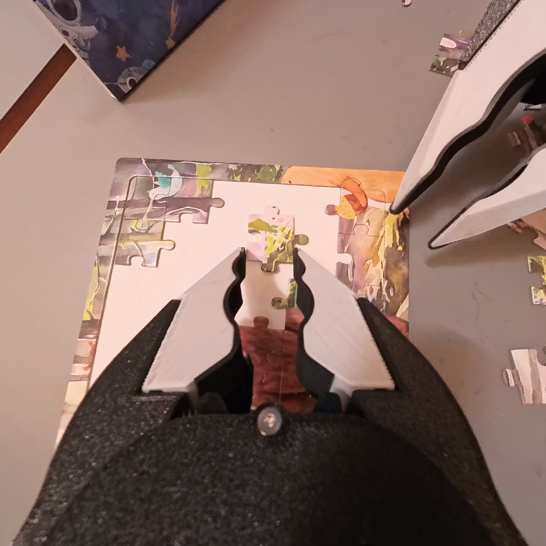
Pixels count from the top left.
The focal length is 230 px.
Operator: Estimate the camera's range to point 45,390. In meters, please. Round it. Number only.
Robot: 0.15
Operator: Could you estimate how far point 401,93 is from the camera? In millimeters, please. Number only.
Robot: 172
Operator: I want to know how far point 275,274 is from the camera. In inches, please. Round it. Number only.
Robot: 6
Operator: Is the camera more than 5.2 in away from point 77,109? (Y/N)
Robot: Y
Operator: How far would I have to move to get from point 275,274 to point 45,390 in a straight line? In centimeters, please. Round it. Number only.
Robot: 17
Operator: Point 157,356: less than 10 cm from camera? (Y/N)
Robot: Y
